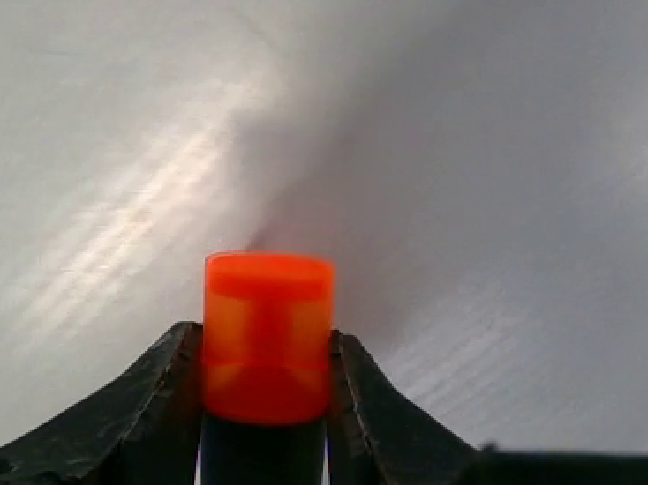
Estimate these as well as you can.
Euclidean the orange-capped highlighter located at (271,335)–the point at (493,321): 62 millimetres
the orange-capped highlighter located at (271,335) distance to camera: 135 millimetres
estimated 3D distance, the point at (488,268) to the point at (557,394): 37 millimetres
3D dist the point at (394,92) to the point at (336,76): 14 millimetres
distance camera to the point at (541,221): 163 millimetres
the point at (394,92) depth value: 158 millimetres
